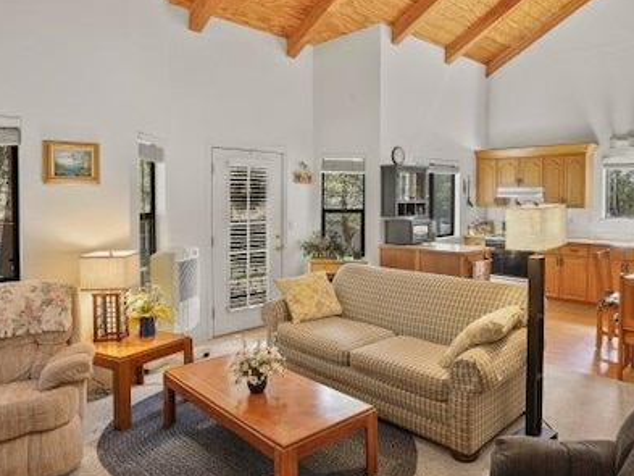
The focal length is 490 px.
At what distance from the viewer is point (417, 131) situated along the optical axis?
6.62m

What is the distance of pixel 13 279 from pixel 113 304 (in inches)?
28.6

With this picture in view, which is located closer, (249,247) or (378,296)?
(378,296)

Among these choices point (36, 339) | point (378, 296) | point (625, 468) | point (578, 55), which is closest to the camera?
point (625, 468)

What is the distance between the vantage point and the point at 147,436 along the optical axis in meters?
3.44

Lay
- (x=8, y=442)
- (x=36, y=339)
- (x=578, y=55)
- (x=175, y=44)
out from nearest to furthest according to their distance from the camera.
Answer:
(x=8, y=442), (x=36, y=339), (x=175, y=44), (x=578, y=55)

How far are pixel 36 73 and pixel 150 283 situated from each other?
199 cm

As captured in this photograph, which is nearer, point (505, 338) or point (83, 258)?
point (505, 338)

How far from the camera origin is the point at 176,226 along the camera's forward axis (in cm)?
542

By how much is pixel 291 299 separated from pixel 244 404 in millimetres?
1551

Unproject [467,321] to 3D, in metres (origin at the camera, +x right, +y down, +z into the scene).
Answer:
(1.13, 0.62, 3.58)

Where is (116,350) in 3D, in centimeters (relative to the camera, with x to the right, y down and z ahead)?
(-138, 78, 371)

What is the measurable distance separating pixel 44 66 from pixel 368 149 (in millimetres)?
3557

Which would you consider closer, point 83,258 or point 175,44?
point 83,258

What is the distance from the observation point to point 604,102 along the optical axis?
21.3ft

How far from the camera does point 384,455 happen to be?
3.02 metres

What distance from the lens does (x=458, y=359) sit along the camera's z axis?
288cm

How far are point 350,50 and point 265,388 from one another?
4.63 meters

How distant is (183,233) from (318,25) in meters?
2.89

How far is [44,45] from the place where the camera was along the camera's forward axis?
388 centimetres

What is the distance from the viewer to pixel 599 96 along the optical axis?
6.54 metres

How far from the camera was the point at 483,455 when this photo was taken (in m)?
2.98

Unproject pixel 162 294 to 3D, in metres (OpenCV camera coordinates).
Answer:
(-1.25, 0.45, 4.27)
